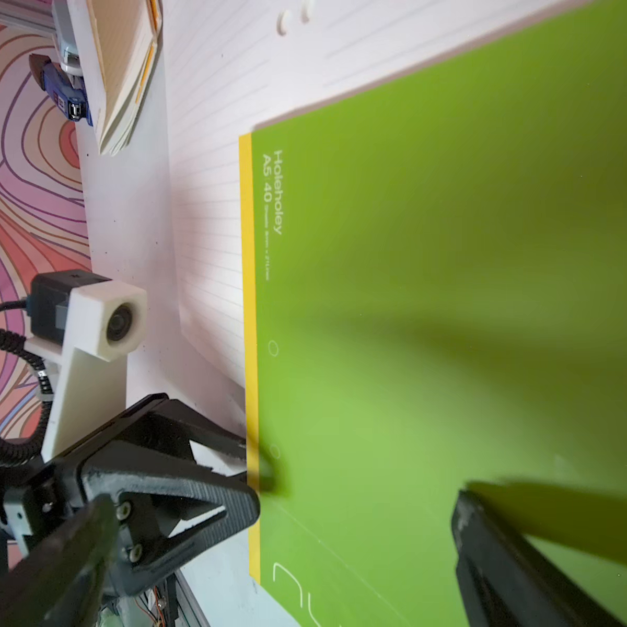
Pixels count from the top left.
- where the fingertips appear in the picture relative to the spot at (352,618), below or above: Above
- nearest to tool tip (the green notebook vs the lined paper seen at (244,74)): The green notebook
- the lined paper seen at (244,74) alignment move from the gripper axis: 2.3 cm to the left; 10.8 cm up
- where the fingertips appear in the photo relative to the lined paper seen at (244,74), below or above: Below
